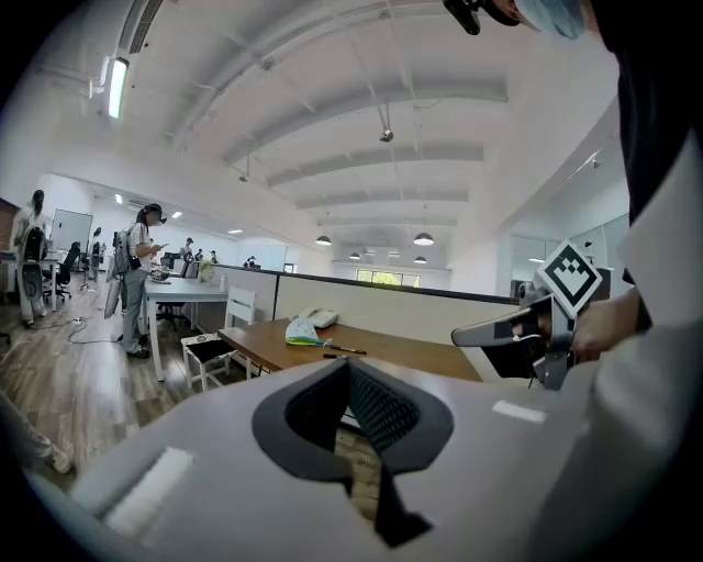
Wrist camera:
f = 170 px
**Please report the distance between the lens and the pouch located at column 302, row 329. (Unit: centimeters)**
Looks like 70.4 centimeters.

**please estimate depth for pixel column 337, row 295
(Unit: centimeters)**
Depth: 104.6 centimeters.

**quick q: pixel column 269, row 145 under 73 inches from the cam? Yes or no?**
no

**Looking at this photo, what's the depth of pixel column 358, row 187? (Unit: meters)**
Close to 4.248 meters.

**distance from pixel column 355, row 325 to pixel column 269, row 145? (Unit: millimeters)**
3819 millimeters

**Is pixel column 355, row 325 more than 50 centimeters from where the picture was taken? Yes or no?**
yes

